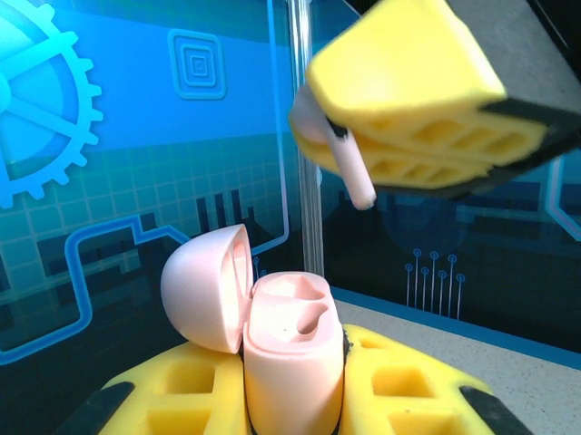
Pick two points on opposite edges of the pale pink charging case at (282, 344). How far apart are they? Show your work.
True span ≈ 4.6 cm
Endpoints: (198, 237), (339, 417)
Apparent span = √((339 - 198)² + (417 - 237)²) = 229 px
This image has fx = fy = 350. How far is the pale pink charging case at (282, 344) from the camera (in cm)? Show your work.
Depth = focal length × true span / apparent span = 350 × 4.6 / 229 = 7.0 cm
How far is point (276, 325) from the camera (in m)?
0.072
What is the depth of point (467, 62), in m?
0.071
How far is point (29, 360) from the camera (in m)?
0.480
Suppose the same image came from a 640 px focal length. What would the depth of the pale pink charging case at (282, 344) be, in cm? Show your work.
Depth = focal length × true span / apparent span = 640 × 4.6 / 229 = 12.9 cm
